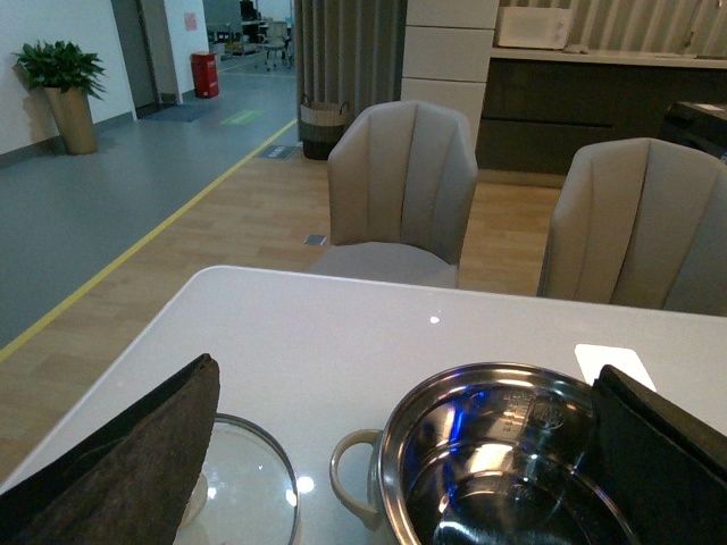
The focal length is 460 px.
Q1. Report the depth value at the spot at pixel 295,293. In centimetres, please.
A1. From the lens, the spot at pixel 295,293 is about 79.2 cm away.

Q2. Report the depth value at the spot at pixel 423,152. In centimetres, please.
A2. From the lens, the spot at pixel 423,152 is about 145.9 cm away.

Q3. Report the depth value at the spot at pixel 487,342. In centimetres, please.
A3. From the lens, the spot at pixel 487,342 is about 69.0 cm away.

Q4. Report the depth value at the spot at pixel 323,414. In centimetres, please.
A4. From the lens, the spot at pixel 323,414 is about 55.9 cm away.

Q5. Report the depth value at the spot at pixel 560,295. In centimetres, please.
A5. From the lens, the spot at pixel 560,295 is about 116.7 cm away.

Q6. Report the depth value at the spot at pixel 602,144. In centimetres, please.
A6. From the lens, the spot at pixel 602,144 is about 112.6 cm away.

